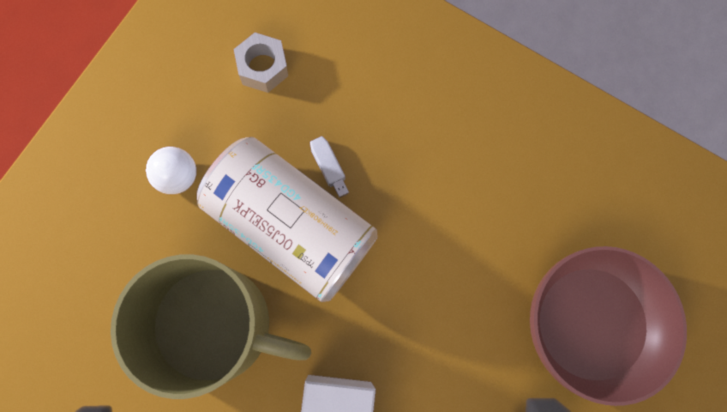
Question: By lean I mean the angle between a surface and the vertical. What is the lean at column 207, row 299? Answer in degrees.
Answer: 90

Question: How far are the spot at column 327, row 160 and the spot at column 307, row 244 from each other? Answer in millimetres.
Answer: 92

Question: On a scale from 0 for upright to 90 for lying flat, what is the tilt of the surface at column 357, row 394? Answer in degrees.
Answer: 89

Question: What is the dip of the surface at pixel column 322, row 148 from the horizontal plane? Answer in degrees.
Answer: 1

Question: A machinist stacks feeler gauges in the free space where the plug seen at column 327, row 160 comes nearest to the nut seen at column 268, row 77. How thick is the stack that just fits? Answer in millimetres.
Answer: 57

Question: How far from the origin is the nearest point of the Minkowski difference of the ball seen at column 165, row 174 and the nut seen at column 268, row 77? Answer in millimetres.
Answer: 74

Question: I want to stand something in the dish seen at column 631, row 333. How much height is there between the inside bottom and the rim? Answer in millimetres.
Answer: 29

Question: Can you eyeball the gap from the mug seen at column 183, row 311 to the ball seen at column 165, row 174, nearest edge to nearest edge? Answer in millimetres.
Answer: 58

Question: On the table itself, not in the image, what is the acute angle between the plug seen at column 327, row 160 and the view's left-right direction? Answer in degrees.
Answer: 63

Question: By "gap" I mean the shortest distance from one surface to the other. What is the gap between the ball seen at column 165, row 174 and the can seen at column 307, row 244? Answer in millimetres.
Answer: 18

